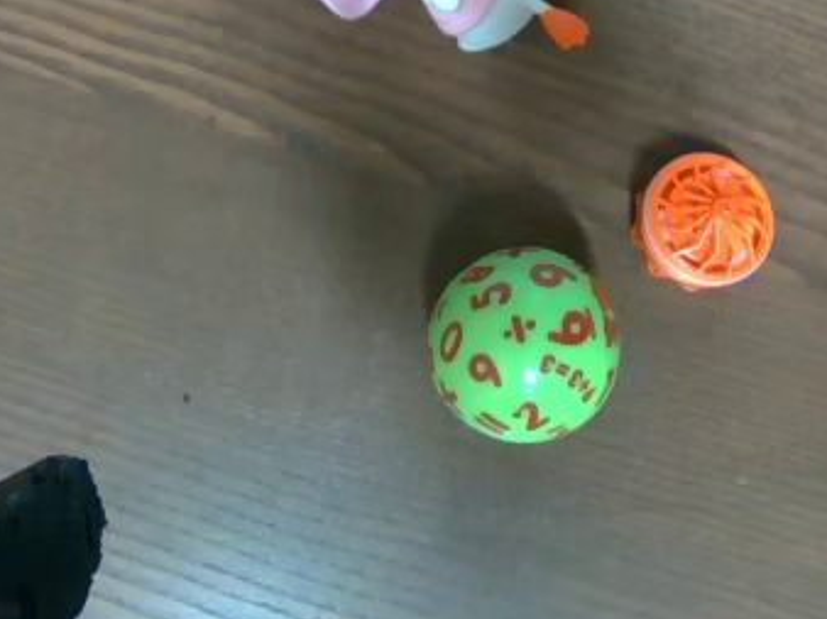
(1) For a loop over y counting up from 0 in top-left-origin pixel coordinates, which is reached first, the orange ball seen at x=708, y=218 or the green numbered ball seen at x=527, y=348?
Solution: the orange ball
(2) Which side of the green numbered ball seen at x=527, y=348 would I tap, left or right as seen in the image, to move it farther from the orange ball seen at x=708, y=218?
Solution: right
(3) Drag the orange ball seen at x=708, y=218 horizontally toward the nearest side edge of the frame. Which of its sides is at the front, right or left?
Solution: right
